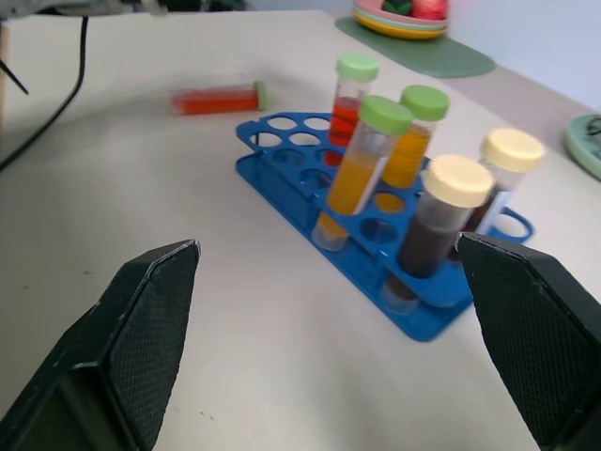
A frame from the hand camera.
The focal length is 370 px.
Operator: From the camera, how far is the spot at column 591, row 307, in cm? Just the number.
Robot: 6.4
Operator: The spot at column 237, row 163 — depth, in cm? Just the number.
Robot: 36.5
Operator: between the spot at column 532, row 334 and the spot at column 247, row 431 which is further from camera
Robot: spot at column 247, row 431
